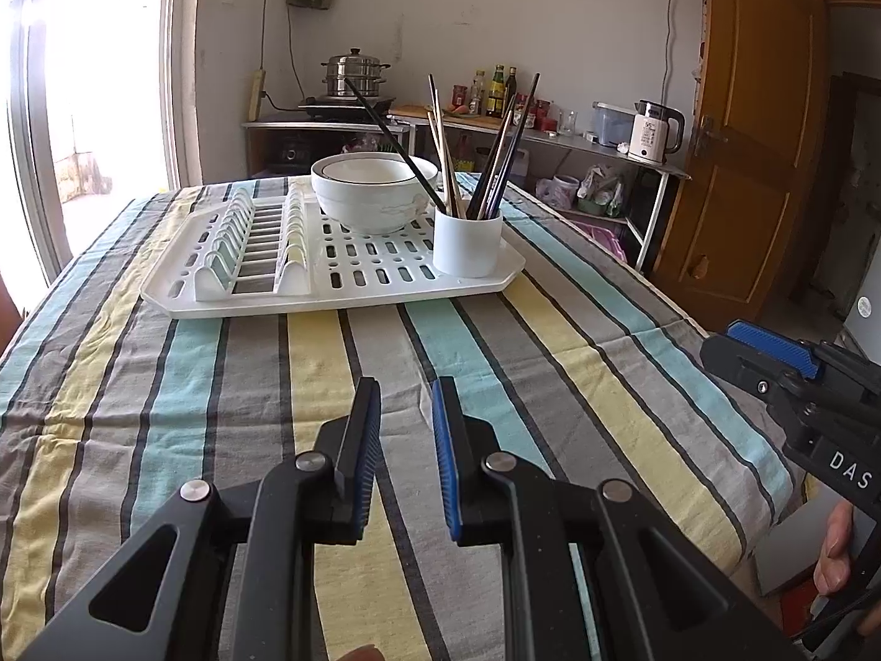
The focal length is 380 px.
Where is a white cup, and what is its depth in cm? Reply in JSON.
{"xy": [467, 242], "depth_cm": 35.4}
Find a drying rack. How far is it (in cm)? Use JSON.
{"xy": [351, 282], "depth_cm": 35.9}
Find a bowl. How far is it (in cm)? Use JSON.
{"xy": [365, 190], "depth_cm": 39.2}
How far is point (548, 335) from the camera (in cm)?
32.2
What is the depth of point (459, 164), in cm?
166.6
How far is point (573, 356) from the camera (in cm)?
29.8
